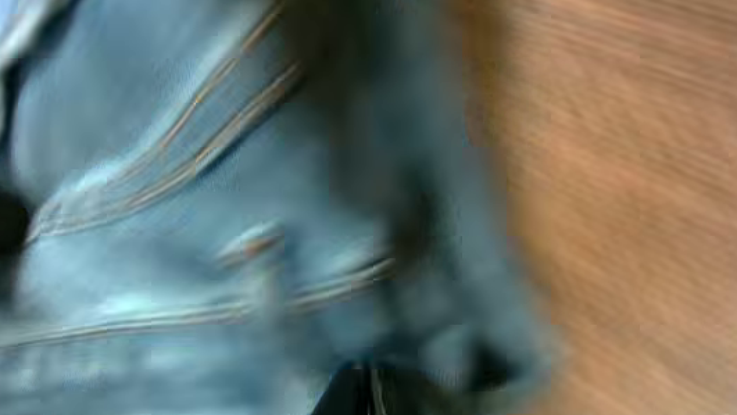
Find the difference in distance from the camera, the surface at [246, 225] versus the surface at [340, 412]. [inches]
2.7

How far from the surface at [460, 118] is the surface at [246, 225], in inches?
2.8

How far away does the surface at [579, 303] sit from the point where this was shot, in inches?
4.0

